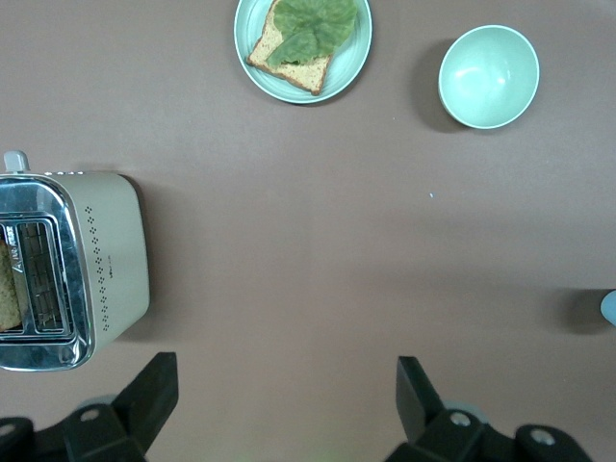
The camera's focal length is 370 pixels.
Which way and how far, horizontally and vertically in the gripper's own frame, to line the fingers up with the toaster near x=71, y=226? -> Left 27.8 centimeters, then up 4.8 centimeters.
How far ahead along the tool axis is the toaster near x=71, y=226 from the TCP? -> 28.5 centimeters.
